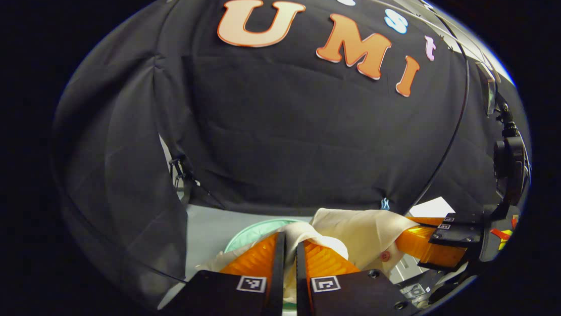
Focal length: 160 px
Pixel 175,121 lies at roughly 627 millimetres from the camera.
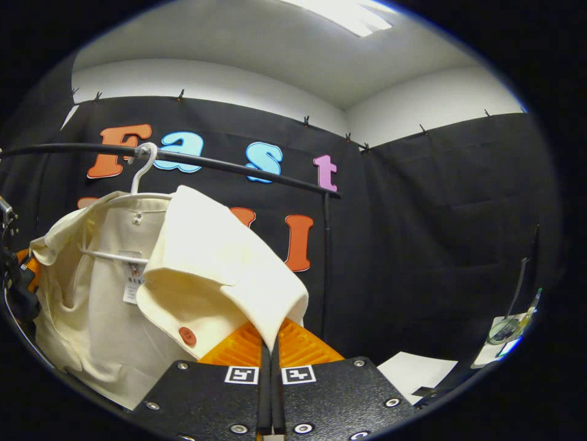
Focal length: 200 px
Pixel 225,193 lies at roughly 819 millimetres from the camera.
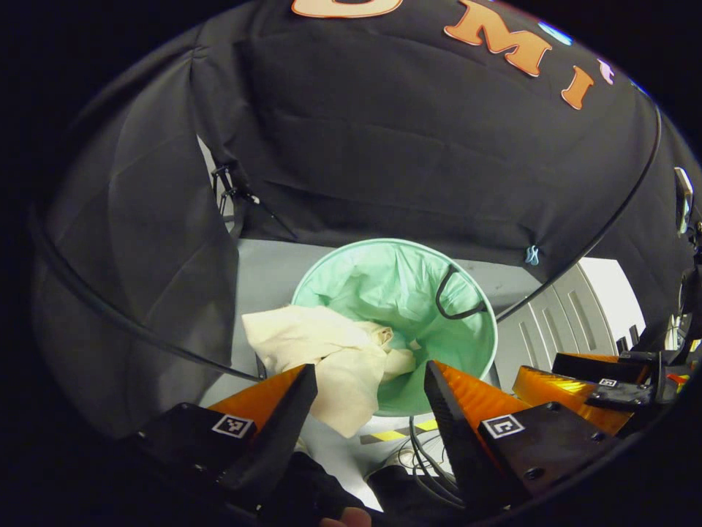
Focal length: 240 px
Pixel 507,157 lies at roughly 583 millimetres from the camera.
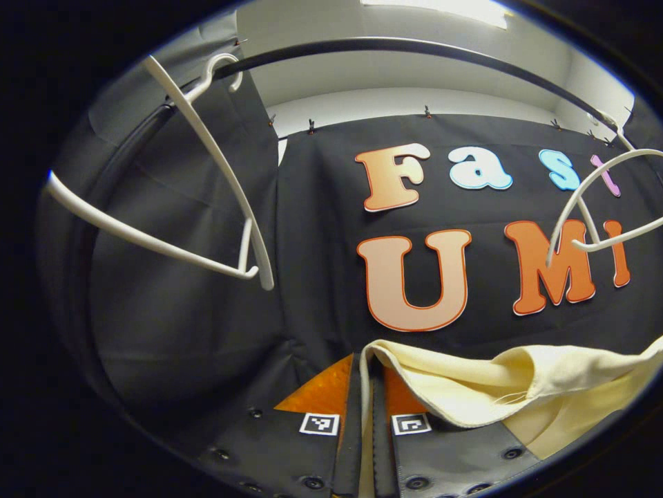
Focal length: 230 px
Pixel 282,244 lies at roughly 756 millimetres from the camera.
